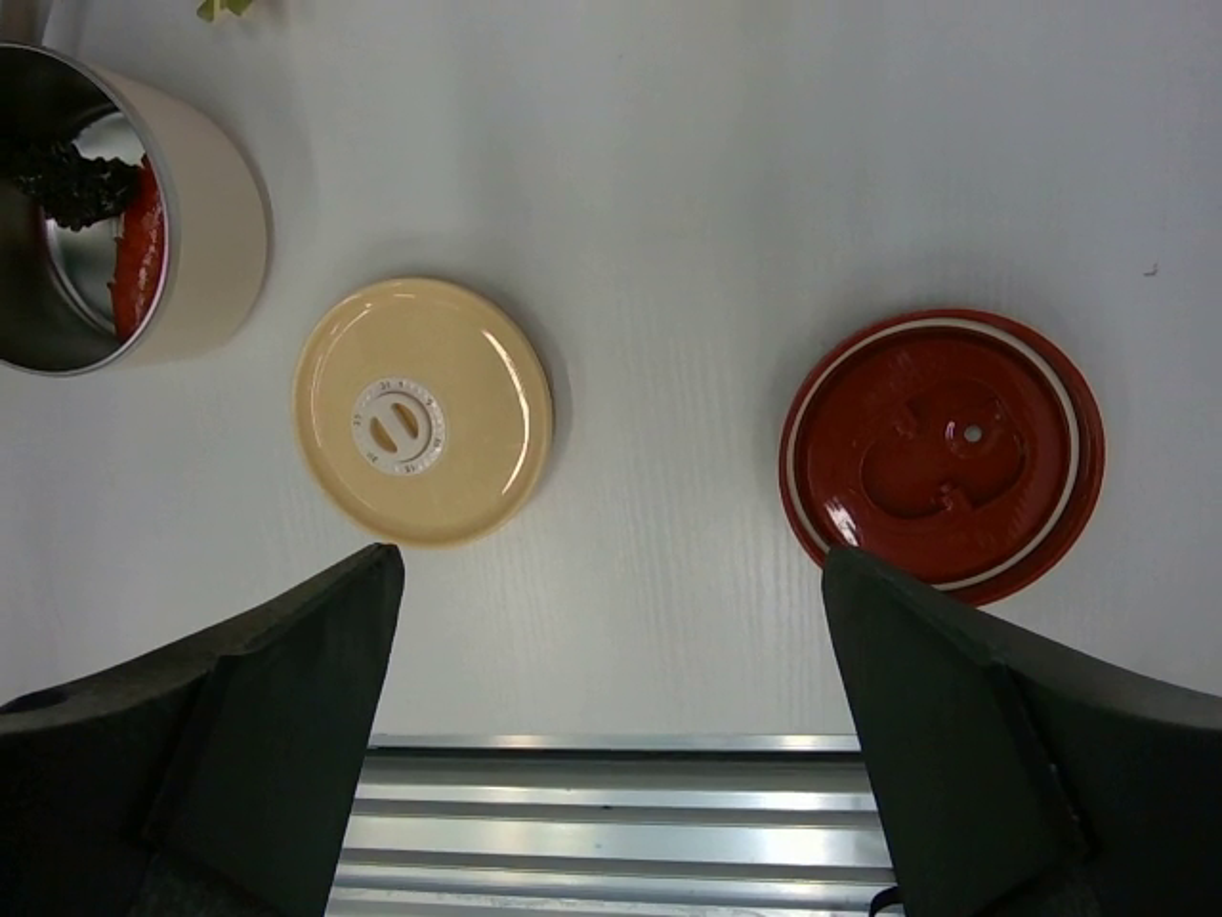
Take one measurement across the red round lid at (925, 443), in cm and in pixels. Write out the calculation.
Real span ≈ 11.6 cm
Edge pixels: (791, 408), (1098, 489)
Span in the image = √((1098 − 791)² + (489 − 408)²) = 318 px
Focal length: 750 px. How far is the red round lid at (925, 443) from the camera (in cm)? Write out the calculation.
Depth = focal length × real span / span in the image = 750 × 11.6 / 318 = 27.4 cm
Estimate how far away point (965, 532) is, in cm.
29.1
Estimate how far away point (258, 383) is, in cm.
33.5
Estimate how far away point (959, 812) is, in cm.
9.1
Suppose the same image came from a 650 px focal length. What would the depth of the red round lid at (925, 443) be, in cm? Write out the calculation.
Depth = focal length × real span / span in the image = 650 × 11.6 / 318 = 23.7 cm
